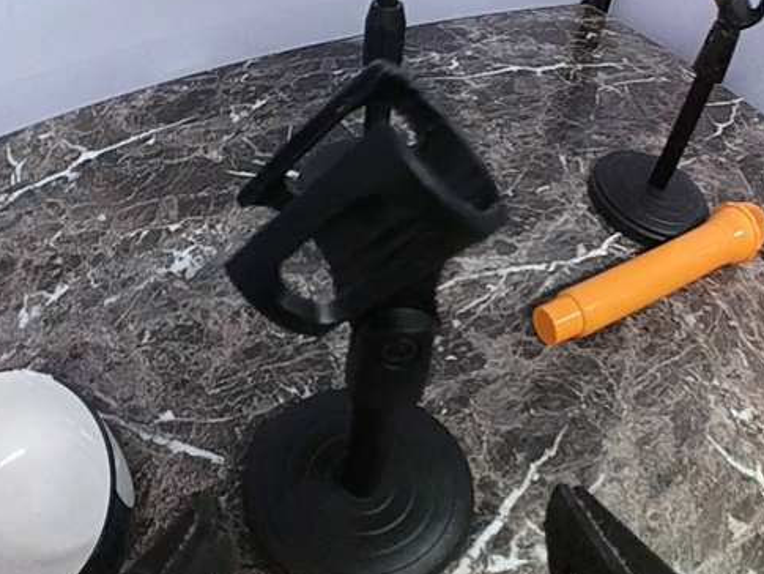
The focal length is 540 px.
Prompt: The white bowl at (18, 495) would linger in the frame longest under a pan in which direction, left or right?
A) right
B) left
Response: B) left

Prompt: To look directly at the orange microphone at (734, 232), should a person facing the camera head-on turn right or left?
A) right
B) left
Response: B) left

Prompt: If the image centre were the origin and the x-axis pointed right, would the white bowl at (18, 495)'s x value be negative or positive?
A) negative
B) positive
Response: A) negative

